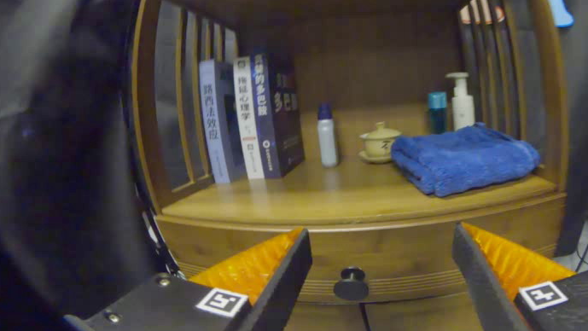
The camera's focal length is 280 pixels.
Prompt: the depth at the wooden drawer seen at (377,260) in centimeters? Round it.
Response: about 29cm

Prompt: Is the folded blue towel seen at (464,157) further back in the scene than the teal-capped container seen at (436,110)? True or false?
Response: false

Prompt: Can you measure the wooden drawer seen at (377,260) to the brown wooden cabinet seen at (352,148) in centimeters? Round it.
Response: about 37cm

